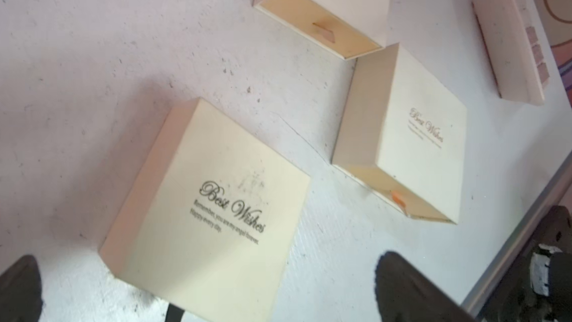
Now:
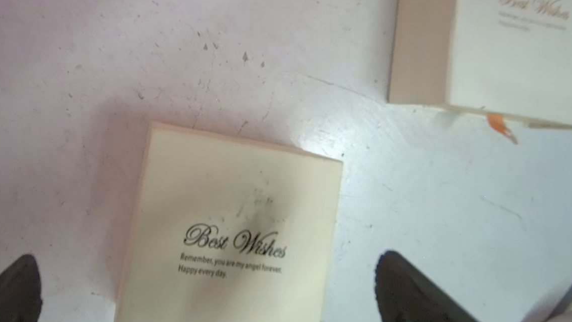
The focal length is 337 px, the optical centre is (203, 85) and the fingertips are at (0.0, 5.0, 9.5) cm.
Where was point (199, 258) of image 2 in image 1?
[206, 208]
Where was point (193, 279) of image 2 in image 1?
[198, 224]
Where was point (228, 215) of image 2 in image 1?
[233, 184]
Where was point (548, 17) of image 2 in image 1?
[432, 136]
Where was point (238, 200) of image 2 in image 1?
[242, 176]
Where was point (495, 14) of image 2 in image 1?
[407, 120]
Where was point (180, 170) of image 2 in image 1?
[210, 136]
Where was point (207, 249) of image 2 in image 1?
[213, 204]
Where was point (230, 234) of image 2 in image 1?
[231, 199]
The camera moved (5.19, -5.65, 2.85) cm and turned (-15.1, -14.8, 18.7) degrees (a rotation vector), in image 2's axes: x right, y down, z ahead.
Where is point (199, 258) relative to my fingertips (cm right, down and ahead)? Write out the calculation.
Same point in image 1: (206, 208)
Lens distortion: small
Corrected for the turn = (206, 208) rotated by (15.1, 14.8, -18.7) degrees = (317, 97)
Parallax in y = 97 − 258 = -161 px
Pixels from centre = 97 − 85 = 12 px
Depth = (focal length × move down − pixels from centre × move ahead) / parallax = (337 × (-5.65) − 12 × 2.85) / (-161) = (-1904.05 − 34.2) / (-161) = -1938.25 / (-161) = 12.0 cm
Right of the camera ≈ -0.1 cm
Down from the camera ≈ 5.8 cm
From the fingertips = (right, down, depth) − fingertips = (-0.1, 5.8, 12.0) − (0.0, 5.0, 9.5) = (-0.1, 0.8, 2.5) cm
Would closing now pinch that exact spot? no
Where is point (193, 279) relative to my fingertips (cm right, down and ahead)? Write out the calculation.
Same point in image 1: (198, 224)
Lens distortion: small
Corrected for the turn = (198, 224) rotated by (15.1, 14.8, -18.7) degrees = (313, 114)
Parallax in y = 114 − 279 = -165 px
Pixels from centre = 114 − 85 = 29 px
Depth = (focal length × move down − pixels from centre × move ahead) / parallax = (337 × (-5.65) − 29 × 2.85) / (-165) = (-1904.05 − 82.65) / (-165) = -1986.7 / (-165) = 12.0 cm
Right of the camera ≈ -0.3 cm
Down from the camera ≈ 6.5 cm
From the fingertips = (right, down, depth) − fingertips = (-0.3, 6.5, 12.0) − (0.0, 5.0, 9.5) = (-0.3, 1.5, 2.5) cm
Would closing now pinch that exact spot? no
